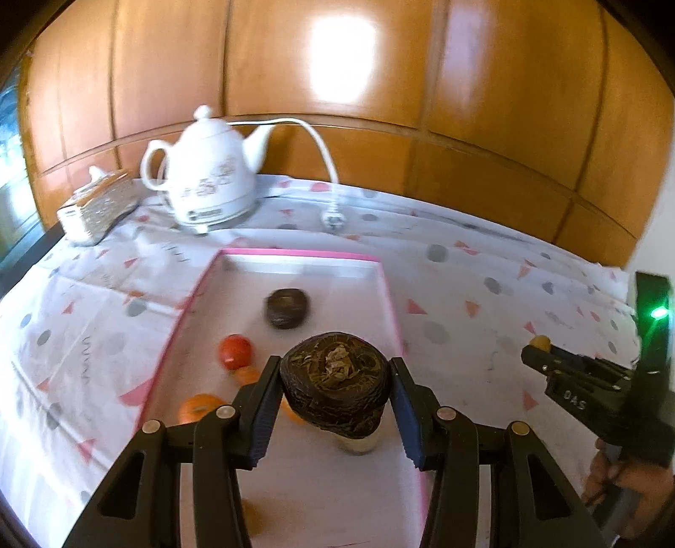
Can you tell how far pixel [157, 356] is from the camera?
Looks like 19.1 centimeters.

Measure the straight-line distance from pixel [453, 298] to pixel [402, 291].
~6.9 centimeters

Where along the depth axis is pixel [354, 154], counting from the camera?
Approximately 44.4 centimeters.

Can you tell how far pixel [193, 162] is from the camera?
That's 30.4 centimeters.

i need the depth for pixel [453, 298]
Depth: 29.7 centimeters.

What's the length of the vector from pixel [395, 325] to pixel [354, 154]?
Best guess: 35.3 centimeters.

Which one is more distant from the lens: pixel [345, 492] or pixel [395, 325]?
Pixel [395, 325], I'd say.

